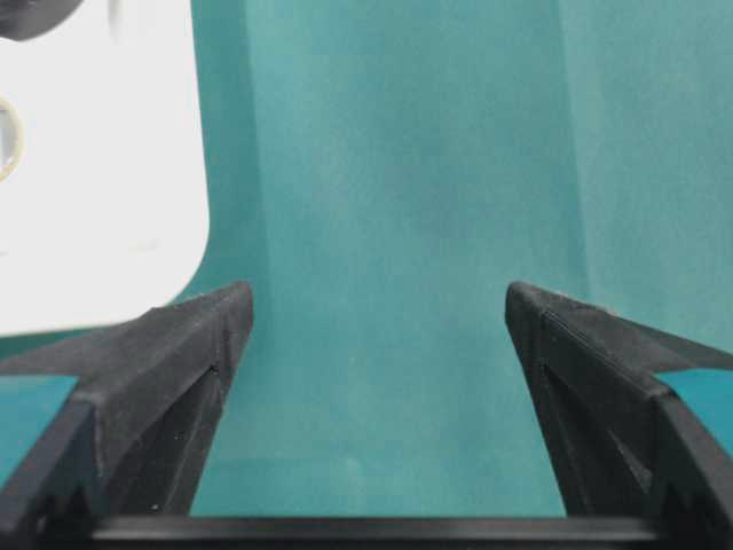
distance from camera to the spot at x=371, y=328? A rough figure will do. Don't use digits. Twenty-six centimetres
distance from camera to the spot at x=686, y=128? A rough figure will do. Don't use digits. Twenty-six centimetres
distance from camera to the spot at x=531, y=484? A rough figure will do. Don't use digits. Twenty-five centimetres
distance from camera to the spot at x=357, y=354? A rough figure will do. Don't use digits. Twenty-six centimetres
